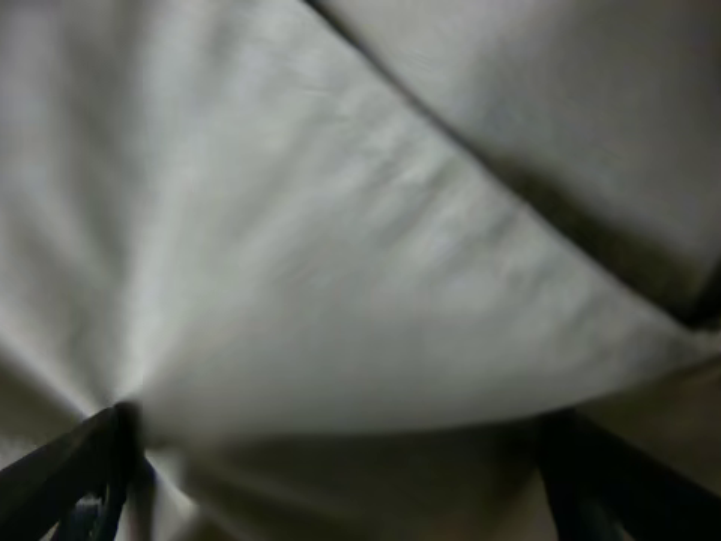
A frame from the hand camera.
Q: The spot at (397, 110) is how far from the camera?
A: ~4 inches
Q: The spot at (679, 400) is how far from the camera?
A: ~3 inches
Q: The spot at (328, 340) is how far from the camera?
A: ~4 inches
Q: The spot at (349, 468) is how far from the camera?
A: ~4 inches
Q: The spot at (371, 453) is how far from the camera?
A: ~4 inches
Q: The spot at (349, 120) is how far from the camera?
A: ~4 inches
